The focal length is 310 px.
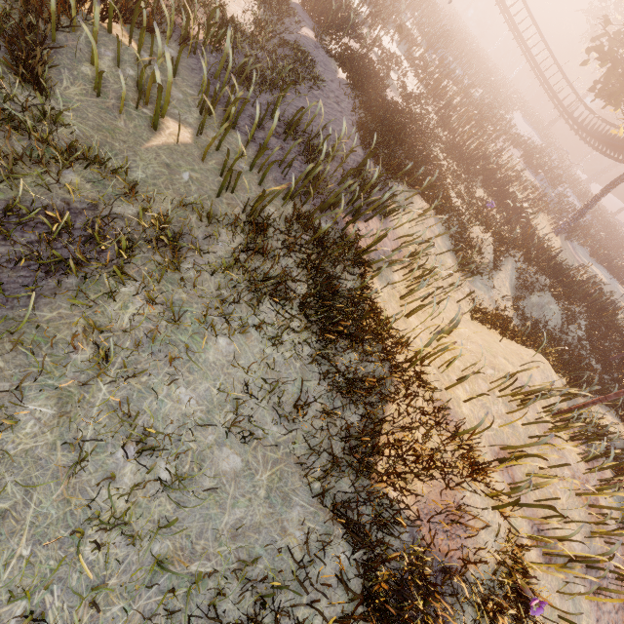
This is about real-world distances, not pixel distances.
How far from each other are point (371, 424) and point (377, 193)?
745cm

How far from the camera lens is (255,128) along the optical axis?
7.14 m

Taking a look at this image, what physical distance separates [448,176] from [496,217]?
17.4 ft

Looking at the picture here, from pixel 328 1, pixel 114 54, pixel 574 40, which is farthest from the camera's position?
pixel 574 40

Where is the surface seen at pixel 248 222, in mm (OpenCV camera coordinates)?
(-1215, -1697, 5934)

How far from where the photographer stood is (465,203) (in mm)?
15414

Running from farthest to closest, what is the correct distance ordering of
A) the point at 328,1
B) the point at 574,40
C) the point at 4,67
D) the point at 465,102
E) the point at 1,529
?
1. the point at 574,40
2. the point at 465,102
3. the point at 328,1
4. the point at 4,67
5. the point at 1,529

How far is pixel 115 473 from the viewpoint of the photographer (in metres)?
3.25

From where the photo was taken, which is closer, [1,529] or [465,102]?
[1,529]

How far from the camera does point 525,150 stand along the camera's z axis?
106 ft

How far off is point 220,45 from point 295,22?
19.0ft

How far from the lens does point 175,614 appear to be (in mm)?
3096

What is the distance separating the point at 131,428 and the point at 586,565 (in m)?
9.76

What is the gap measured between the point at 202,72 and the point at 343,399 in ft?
26.7

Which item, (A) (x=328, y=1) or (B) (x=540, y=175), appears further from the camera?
(B) (x=540, y=175)

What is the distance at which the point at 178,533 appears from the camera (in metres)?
3.42

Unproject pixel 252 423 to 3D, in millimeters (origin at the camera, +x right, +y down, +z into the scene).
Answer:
(-866, 1613, 4508)

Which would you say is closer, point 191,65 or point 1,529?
point 1,529

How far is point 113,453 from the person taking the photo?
329 cm

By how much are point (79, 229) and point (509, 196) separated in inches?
931

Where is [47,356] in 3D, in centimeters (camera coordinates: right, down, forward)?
(-273, 46, 322)

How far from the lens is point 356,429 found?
5668mm

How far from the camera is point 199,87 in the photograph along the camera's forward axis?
7.09 meters
